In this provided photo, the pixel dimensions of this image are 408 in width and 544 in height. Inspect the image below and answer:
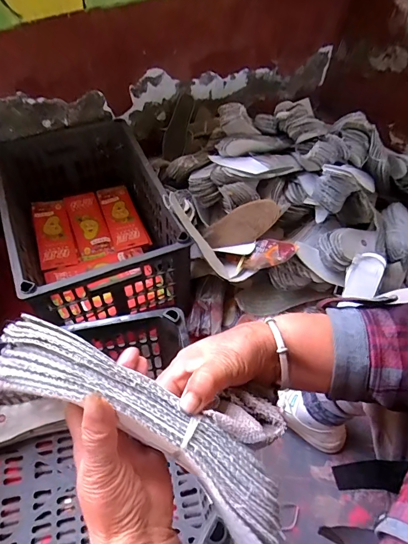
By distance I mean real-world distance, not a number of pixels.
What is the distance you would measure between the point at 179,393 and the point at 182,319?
1.004 feet

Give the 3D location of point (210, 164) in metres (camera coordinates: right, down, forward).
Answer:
(0.015, -0.266, 0.930)

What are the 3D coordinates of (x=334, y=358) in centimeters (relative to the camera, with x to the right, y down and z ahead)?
(10.9, 7.2, 31.1)

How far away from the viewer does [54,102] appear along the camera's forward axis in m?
0.947

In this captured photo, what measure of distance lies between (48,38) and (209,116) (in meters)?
0.519

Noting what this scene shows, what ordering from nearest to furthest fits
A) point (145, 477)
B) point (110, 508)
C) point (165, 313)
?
point (110, 508), point (145, 477), point (165, 313)

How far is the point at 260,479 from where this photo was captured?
10.05 inches

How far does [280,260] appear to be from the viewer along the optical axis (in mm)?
719

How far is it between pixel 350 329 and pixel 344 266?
479 millimetres

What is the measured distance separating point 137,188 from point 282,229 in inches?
16.87

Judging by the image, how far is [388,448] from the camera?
1.379 feet

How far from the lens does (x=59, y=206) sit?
107.0cm

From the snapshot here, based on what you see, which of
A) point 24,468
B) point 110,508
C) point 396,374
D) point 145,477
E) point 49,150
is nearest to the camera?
point 110,508

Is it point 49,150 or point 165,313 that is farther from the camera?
point 49,150

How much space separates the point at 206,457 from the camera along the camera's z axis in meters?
0.251

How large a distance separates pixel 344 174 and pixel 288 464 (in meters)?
0.579

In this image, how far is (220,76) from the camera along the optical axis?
121.5 centimetres

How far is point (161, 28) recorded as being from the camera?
3.270 feet

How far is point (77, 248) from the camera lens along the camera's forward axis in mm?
979

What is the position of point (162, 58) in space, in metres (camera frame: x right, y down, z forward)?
(-0.118, -0.601, 1.059)

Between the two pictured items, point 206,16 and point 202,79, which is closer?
point 206,16

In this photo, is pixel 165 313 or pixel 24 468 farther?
pixel 24 468

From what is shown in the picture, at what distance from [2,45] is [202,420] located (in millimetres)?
922
